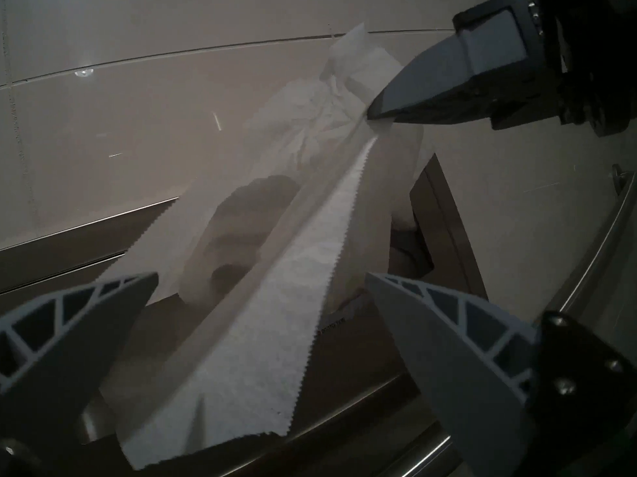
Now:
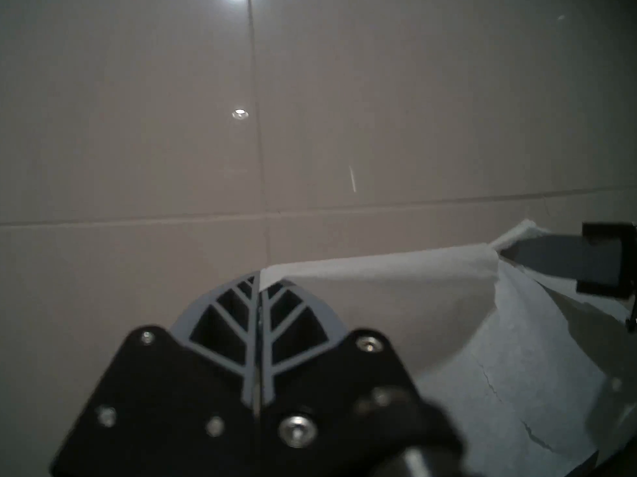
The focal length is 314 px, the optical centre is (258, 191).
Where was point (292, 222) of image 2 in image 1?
[42, 87]
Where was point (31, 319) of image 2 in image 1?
out of view
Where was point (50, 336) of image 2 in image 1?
out of view
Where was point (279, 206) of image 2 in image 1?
[25, 74]
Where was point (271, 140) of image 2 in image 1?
[16, 10]
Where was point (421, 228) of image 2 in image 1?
[193, 73]
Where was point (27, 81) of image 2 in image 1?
out of view
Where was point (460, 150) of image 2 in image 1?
out of view
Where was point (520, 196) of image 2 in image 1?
[304, 37]
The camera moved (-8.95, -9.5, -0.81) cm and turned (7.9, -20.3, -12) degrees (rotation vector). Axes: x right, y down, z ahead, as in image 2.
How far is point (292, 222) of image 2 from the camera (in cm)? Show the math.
Match in image 1: (42, 87)
Lens distortion: too large to triangulate
Estimated depth ~ 27.3 cm
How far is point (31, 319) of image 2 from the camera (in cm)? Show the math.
Match in image 1: out of view, so can't triangulate
Estimated depth ~ 23.7 cm
